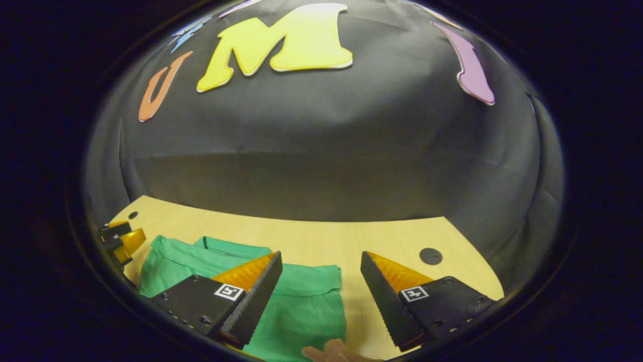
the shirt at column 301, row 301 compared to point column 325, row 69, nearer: the shirt at column 301, row 301
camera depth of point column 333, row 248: 27 centimetres
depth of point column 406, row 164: 27 centimetres
